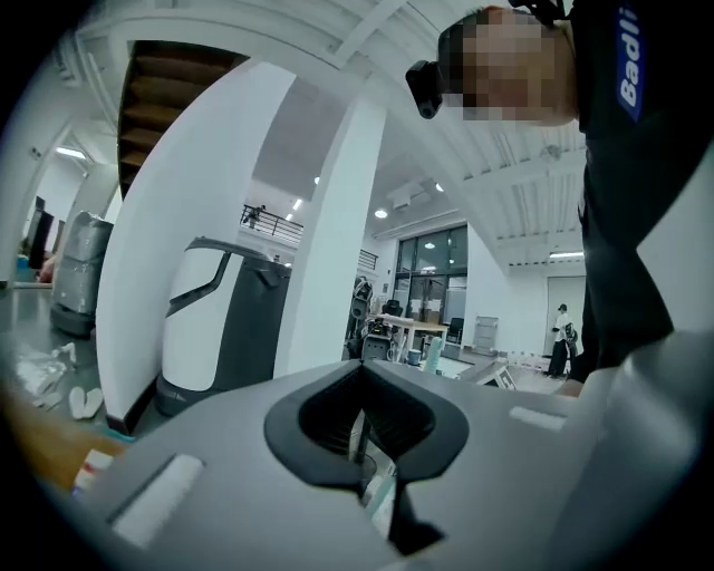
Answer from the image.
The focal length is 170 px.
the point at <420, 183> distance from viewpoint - 504 cm.
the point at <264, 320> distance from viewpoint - 84 cm.
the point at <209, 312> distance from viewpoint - 67 cm.
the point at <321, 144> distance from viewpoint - 388 cm.
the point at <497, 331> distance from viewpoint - 380 cm.
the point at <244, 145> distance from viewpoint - 142 cm.
